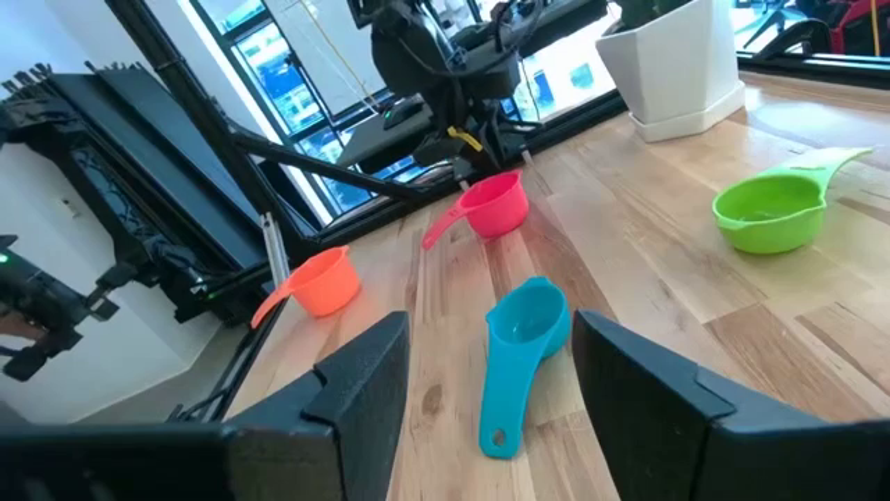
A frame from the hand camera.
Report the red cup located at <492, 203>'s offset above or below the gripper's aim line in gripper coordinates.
70 mm down
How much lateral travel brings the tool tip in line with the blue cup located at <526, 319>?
45 mm right
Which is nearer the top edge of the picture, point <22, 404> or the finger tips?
the finger tips
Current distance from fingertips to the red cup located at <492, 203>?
398 mm
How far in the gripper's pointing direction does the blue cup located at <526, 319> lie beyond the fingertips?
218 mm
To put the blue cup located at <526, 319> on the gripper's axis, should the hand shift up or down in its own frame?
down
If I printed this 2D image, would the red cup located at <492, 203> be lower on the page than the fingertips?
no
